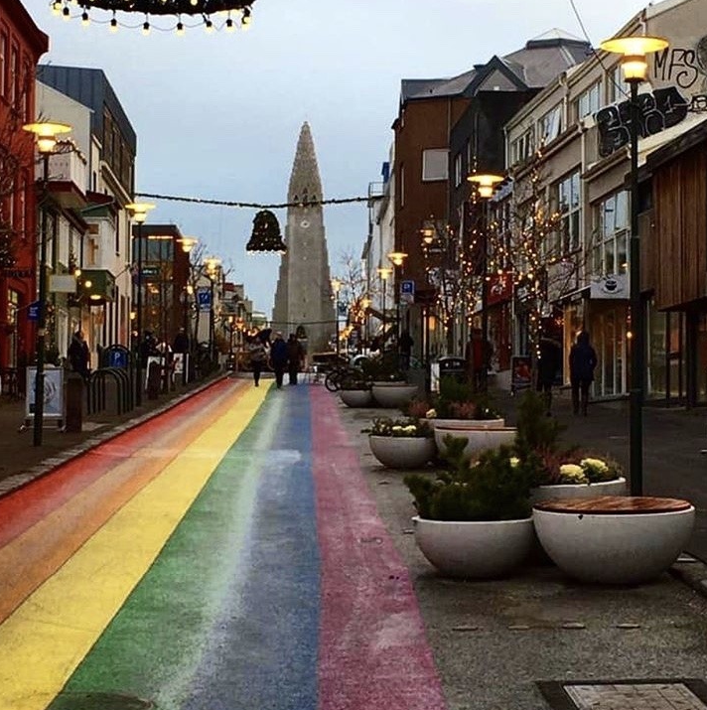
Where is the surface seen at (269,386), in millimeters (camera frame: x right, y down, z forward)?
(-2696, 1021, 45687)

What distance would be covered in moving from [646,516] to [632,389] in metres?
3.68

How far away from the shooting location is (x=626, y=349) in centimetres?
3573

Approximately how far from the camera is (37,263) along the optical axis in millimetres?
46196

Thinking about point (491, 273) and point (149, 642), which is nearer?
point (149, 642)

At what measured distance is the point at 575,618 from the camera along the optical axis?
8.92 meters

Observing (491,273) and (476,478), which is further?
(491,273)

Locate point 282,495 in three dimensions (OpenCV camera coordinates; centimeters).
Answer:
(-79, 157, 1593)

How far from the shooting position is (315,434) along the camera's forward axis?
25316 mm

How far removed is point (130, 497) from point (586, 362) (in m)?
15.9

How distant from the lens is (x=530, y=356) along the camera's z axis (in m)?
37.3

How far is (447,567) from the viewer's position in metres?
10.3

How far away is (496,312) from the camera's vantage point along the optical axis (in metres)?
55.7

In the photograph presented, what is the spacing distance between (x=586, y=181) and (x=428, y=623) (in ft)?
104

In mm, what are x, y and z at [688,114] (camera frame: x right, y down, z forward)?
(8580, -6152, 36401)

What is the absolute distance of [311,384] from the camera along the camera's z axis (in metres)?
48.2

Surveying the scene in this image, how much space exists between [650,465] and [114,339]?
54529mm

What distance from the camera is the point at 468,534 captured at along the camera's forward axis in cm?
1014

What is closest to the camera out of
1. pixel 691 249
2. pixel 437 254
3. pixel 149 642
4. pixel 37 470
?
pixel 149 642

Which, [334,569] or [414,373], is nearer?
[334,569]

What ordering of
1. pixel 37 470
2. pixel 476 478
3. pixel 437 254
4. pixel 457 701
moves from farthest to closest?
pixel 437 254
pixel 37 470
pixel 476 478
pixel 457 701

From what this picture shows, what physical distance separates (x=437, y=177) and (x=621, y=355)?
4328 centimetres

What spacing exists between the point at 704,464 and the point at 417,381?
22964mm
